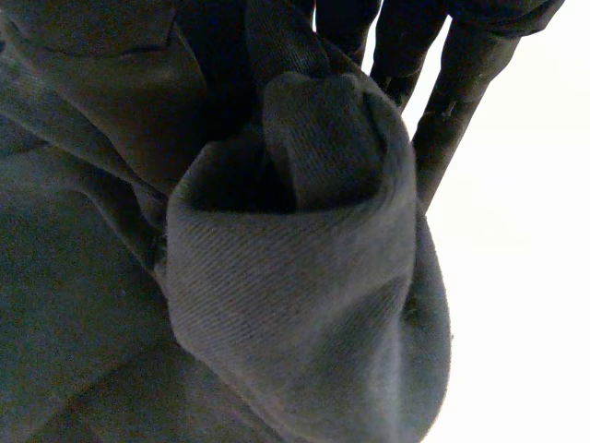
In this image, the depth of the spot at pixel (494,87) is roughly fifty-five centimetres.
The z-distance from the camera to the spot at pixel (568,81) is fifty-six centimetres.
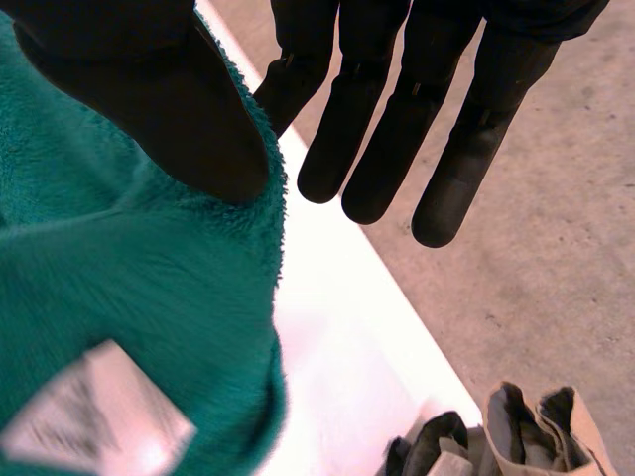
In this image, the depth of the spot at pixel (607,250) is roughly fifty-five centimetres.
The z-distance from the camera to the spot at pixel (629,148) is fifty-two centimetres.
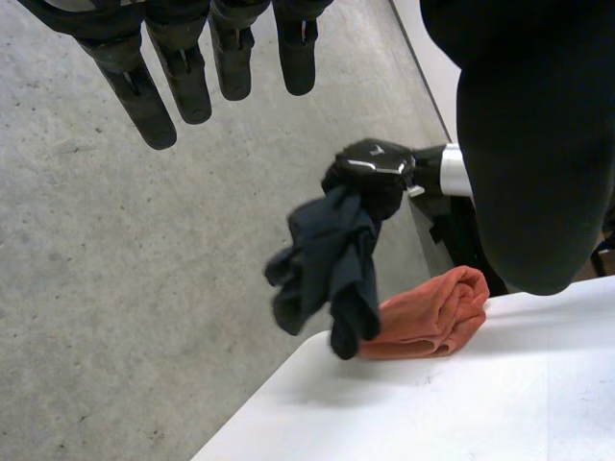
In this image, the depth of the orange cloth seen at (428,318) is roughly fifty-eight centimetres.
The z-distance from the camera to the spot at pixel (63,366) is fifty-four centimetres.
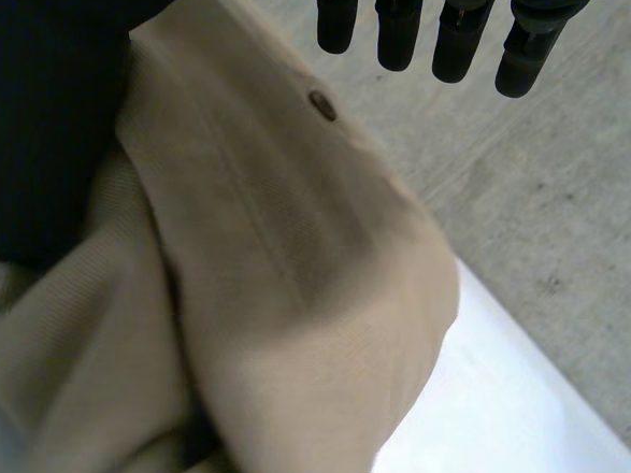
In this image, the depth of the spot at pixel (473,204) is roughly sixty-three centimetres.
The z-distance from the camera to the spot at pixel (600,264) is fifty-five centimetres.
